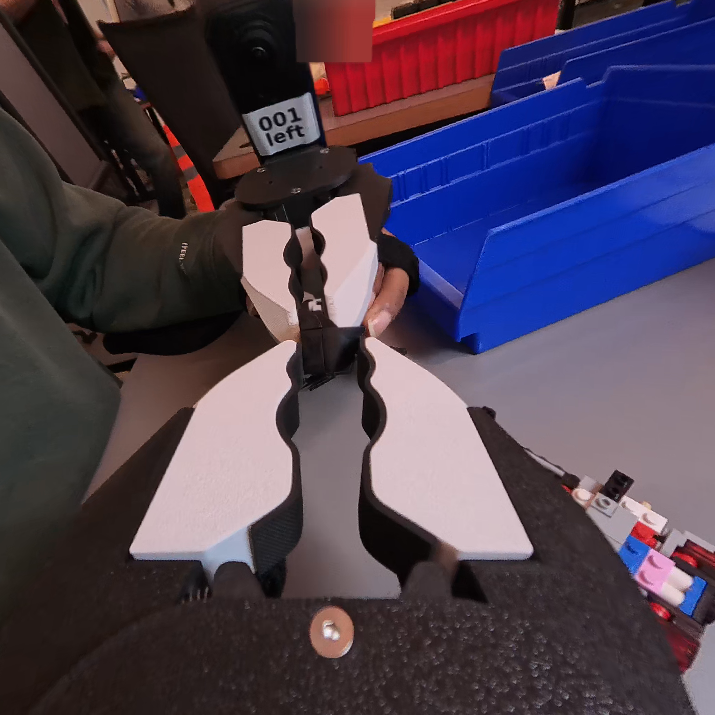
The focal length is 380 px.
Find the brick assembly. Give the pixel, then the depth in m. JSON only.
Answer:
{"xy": [655, 551], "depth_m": 0.159}

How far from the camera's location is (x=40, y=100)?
0.62 metres

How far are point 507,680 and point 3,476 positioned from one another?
28.9 cm

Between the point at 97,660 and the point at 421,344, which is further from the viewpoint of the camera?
the point at 421,344

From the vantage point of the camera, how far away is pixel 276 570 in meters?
0.20

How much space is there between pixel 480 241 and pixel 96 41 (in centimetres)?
217.2

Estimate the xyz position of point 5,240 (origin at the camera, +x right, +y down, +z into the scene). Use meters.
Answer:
(-0.282, -0.093, 0.283)

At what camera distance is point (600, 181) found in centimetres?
44.6

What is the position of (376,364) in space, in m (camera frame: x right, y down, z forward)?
(0.005, 0.002, 0.113)

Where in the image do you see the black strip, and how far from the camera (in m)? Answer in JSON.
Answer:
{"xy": [322, 346], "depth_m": 0.137}

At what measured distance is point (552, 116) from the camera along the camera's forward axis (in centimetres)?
40.7

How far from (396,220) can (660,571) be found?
348 mm

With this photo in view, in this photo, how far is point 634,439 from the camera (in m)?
0.22

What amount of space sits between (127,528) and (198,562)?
0.59 inches

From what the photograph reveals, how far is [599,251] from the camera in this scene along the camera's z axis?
25.5 centimetres

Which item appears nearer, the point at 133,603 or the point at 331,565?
the point at 133,603

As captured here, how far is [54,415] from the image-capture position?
0.821 feet

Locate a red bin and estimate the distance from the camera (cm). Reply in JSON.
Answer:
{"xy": [441, 45], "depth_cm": 67.2}

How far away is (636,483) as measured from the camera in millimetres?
199
